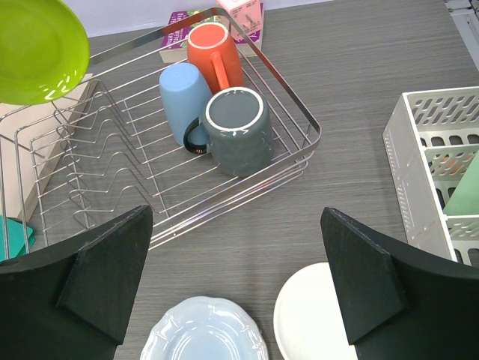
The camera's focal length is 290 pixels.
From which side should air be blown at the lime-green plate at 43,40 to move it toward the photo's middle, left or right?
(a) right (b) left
b
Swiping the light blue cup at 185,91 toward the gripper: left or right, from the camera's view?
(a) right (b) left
a
